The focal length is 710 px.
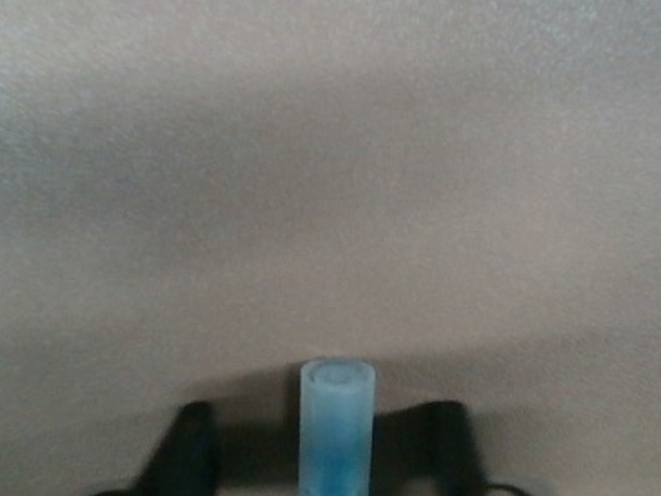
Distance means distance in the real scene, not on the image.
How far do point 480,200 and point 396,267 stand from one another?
0.87 inches

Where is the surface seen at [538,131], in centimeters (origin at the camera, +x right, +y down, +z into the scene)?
(4.2, -2.3, 13.7)

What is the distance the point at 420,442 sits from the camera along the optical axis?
15.9 centimetres

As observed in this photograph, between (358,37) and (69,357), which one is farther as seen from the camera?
(69,357)

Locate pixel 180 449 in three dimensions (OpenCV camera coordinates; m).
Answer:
(-0.029, 0.039, 0.143)

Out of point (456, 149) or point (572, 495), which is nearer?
point (456, 149)

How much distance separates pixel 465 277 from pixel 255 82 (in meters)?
0.059

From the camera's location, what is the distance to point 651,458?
15.7 cm

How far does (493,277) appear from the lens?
14.7 cm

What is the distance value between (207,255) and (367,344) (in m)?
0.039

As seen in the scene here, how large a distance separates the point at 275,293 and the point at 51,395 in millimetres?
55

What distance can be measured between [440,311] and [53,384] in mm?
85

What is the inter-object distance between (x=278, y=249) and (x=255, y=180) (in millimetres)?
15

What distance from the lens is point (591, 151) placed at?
0.452 feet

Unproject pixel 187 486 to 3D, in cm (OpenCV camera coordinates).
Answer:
(-2.7, 4.6, 14.2)

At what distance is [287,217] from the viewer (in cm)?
14.5

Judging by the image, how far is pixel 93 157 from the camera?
14.4 cm

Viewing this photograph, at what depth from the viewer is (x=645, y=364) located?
0.493 ft

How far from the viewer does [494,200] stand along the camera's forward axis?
0.465ft

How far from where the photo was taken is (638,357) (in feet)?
0.492
